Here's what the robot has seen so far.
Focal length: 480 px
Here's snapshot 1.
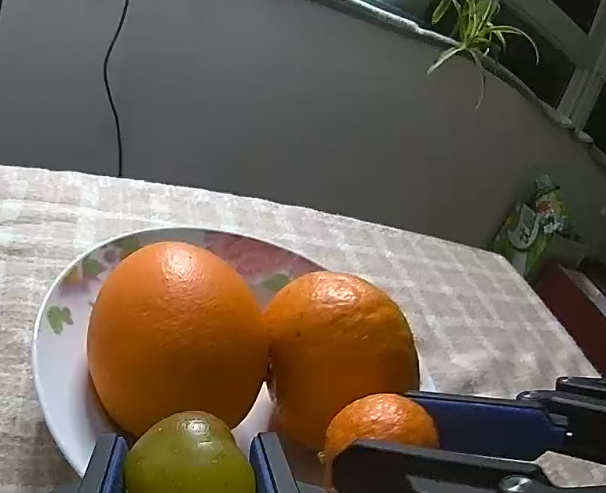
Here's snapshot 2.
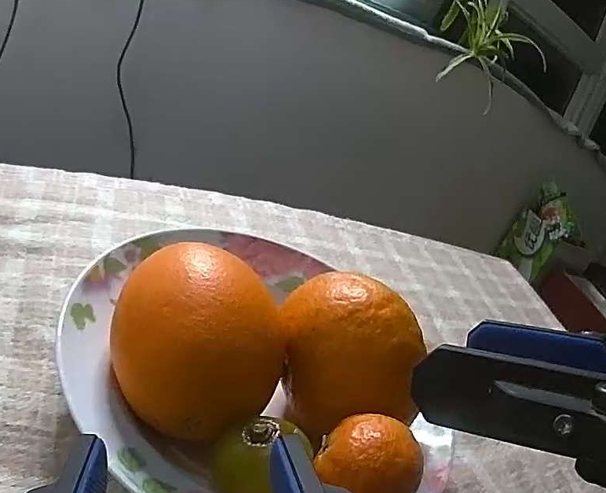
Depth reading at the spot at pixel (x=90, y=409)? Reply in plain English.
Looking through the camera, the spot at pixel (x=90, y=409) is about 13.9 centimetres away.

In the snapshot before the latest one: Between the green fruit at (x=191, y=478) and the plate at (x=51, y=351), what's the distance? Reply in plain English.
From the green fruit at (x=191, y=478) to the plate at (x=51, y=351) it is 8.6 centimetres.

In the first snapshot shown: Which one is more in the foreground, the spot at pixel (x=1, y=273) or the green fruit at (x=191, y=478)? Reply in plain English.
Of the green fruit at (x=191, y=478) and the spot at pixel (x=1, y=273), the one nearer the lens is the green fruit at (x=191, y=478).

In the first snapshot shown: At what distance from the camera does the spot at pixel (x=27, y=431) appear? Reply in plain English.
Along the camera's viewing axis, the spot at pixel (x=27, y=431) is 14.8 centimetres out.

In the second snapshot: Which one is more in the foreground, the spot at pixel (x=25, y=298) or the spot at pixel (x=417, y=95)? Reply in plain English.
Between the spot at pixel (x=25, y=298) and the spot at pixel (x=417, y=95), the one more in the foreground is the spot at pixel (x=25, y=298).

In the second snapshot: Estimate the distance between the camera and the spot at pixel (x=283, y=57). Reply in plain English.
Measured from the camera, the spot at pixel (x=283, y=57) is 59.5 centimetres away.

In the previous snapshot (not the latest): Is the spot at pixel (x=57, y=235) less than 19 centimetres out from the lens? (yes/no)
No

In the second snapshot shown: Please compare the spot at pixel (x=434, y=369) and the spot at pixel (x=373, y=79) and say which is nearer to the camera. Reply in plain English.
Of the spot at pixel (x=434, y=369) and the spot at pixel (x=373, y=79), the camera is closer to the spot at pixel (x=434, y=369).

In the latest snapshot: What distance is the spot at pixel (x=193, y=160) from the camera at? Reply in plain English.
The distance between the lens and the spot at pixel (x=193, y=160) is 63.4 centimetres.

